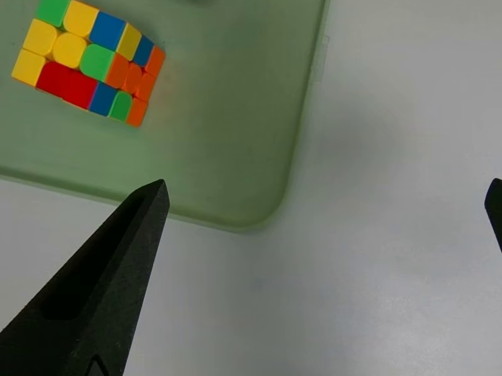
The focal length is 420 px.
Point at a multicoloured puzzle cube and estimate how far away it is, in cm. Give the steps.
Position in the image: (90, 61)
Edge pixels: (73, 104), (110, 15)
Size in pixels = √((110 − 73)² + (104 − 15)²) = 96 px
True size ≈ 5.4 cm
Distance from the camera = focal length × true size / size in pixels = 420 × 5.4 / 96 = 23.6 cm
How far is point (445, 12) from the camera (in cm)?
26.4
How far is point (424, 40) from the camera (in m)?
0.266
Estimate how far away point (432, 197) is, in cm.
26.8
